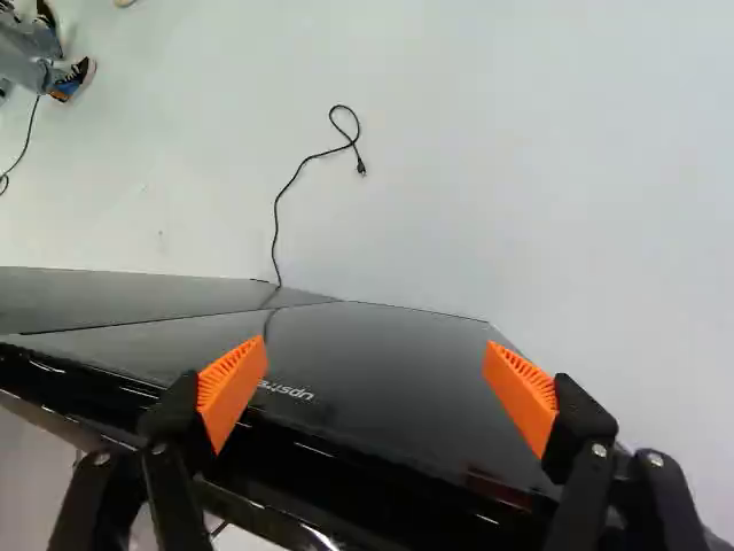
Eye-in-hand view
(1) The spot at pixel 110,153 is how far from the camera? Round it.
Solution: Roughly 52 inches
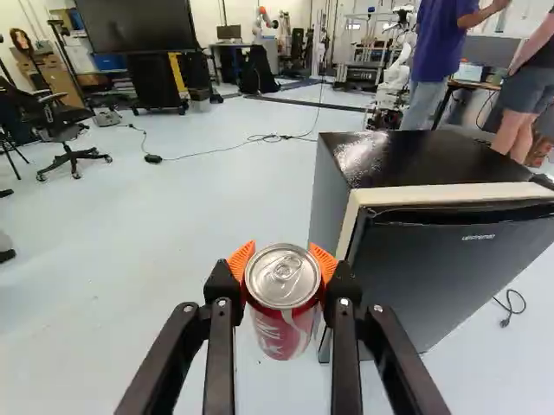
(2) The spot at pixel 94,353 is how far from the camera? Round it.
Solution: Roughly 34 inches
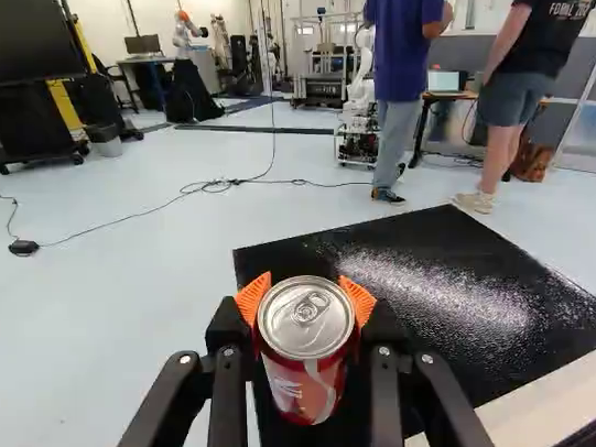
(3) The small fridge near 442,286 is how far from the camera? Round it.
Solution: Roughly 15 inches
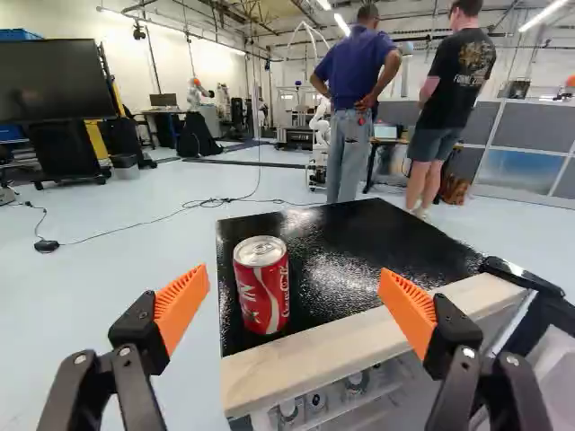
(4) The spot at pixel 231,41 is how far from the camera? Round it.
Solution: Roughly 270 inches
